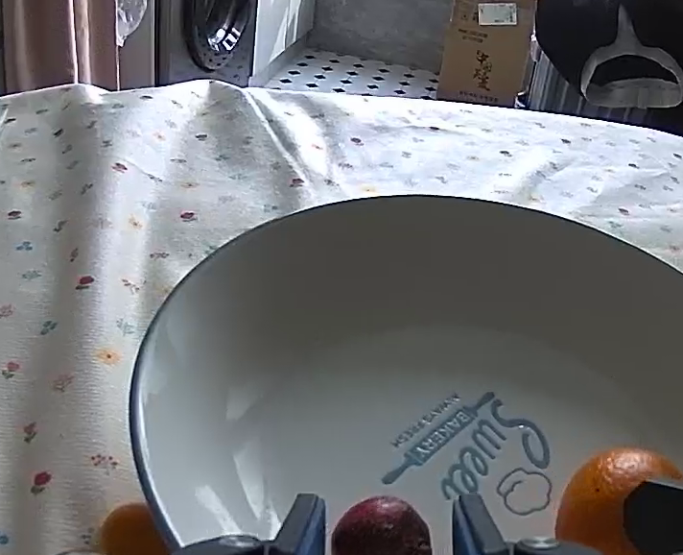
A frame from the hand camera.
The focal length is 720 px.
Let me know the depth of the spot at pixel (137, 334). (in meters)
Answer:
Roughly 0.247 m.
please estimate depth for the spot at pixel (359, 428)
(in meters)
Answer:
The depth is 0.218 m.
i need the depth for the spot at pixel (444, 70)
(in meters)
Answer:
I'd estimate 2.436 m.
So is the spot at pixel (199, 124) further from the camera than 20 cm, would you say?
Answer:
Yes
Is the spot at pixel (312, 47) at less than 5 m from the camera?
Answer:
Yes
